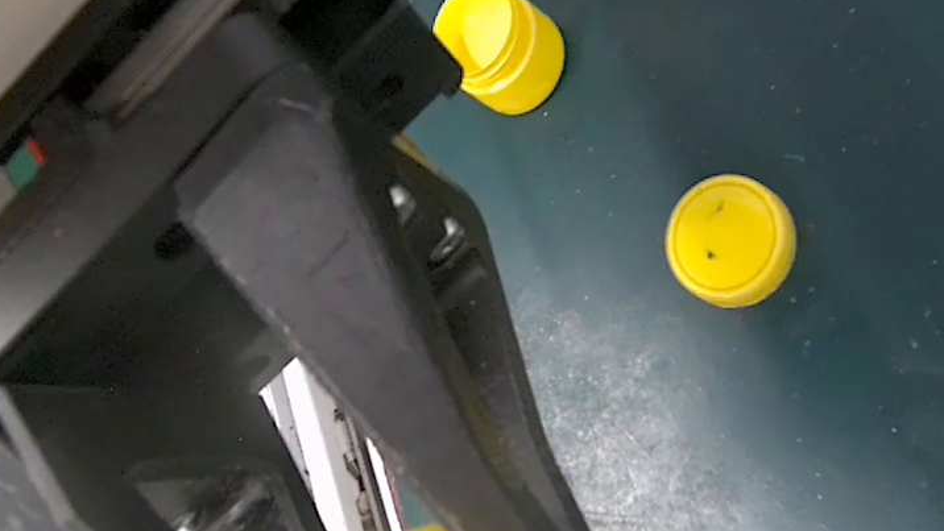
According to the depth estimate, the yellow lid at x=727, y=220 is 24.5 cm from the camera.
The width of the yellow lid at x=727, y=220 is 3.4 cm.
